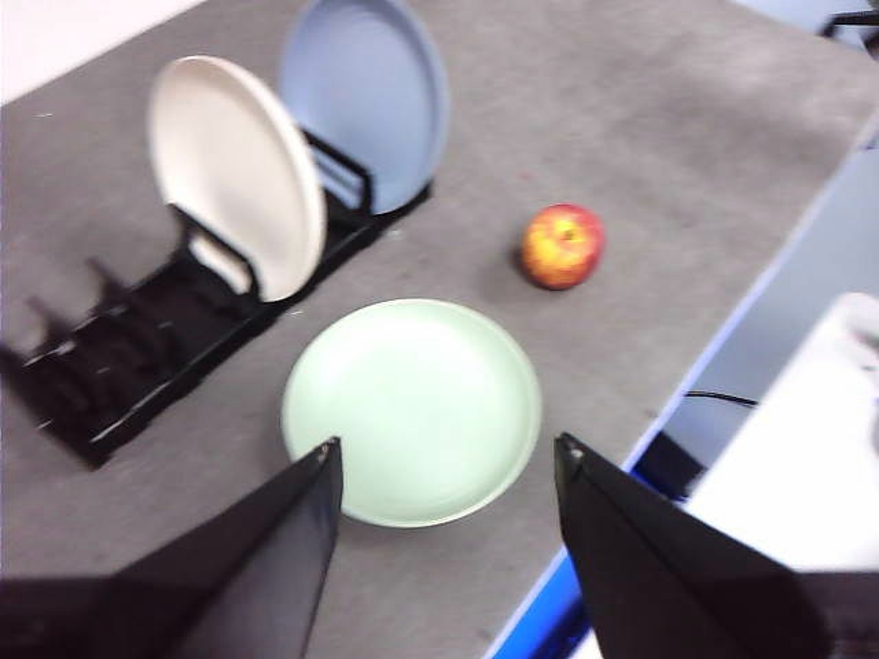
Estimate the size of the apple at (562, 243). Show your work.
Real size ≈ 7.7 cm
Opposite edges: (548, 287), (575, 207)
Size in the image = √((575 - 548)² + (287 - 207)²) = 84 px
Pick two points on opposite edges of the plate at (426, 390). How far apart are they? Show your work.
Real size ≈ 19.9 cm
Opposite edges: (332, 324), (496, 496)
Size in the image = √((496 - 332)² + (496 - 324)²) = 238 px
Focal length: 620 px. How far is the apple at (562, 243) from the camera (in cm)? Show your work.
Distance from the camera = focal length × real size / size in the image = 620 × 7.7 / 84 = 56.8 cm
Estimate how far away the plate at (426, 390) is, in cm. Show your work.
Distance from the camera = focal length × real size / size in the image = 620 × 19.9 / 238 = 51.8 cm
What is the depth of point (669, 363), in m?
0.546
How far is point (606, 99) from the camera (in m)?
0.740
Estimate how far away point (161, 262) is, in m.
0.602
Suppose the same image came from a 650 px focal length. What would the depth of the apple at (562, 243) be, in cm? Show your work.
Distance from the camera = focal length × real size / size in the image = 650 × 7.7 / 84 = 59.6 cm
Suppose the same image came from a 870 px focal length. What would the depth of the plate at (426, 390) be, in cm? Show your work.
Distance from the camera = focal length × real size / size in the image = 870 × 19.9 / 238 = 72.7 cm
